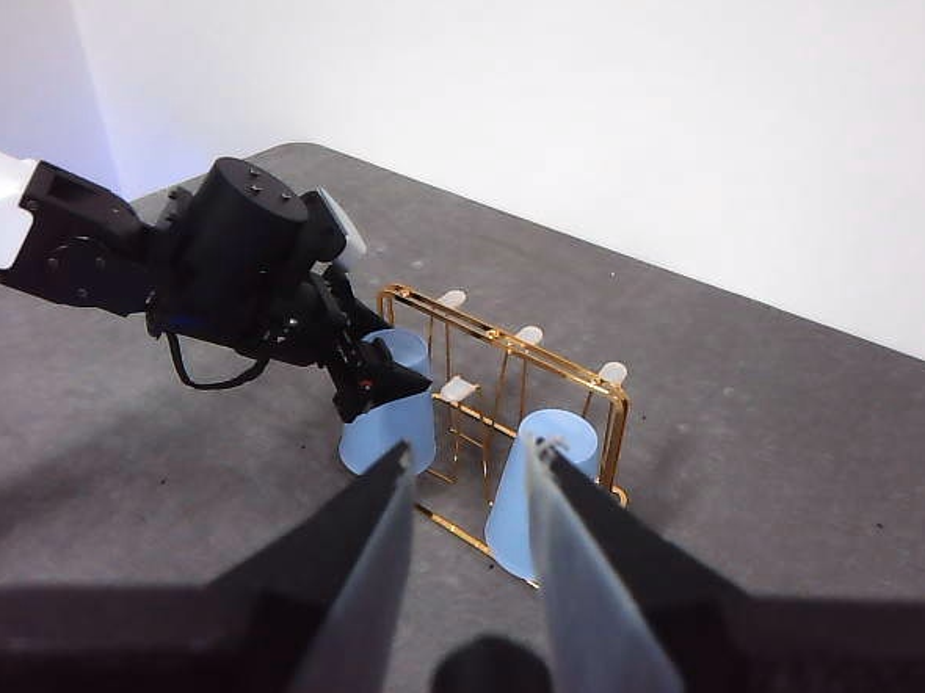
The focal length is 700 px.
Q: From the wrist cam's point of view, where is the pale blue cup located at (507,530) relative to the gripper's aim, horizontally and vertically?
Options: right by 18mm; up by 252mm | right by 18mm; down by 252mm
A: right by 18mm; down by 252mm
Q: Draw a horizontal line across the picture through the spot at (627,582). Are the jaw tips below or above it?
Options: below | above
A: above
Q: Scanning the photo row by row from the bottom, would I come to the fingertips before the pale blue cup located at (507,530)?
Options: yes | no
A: no
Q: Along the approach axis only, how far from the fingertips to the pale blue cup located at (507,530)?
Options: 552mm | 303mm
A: 303mm
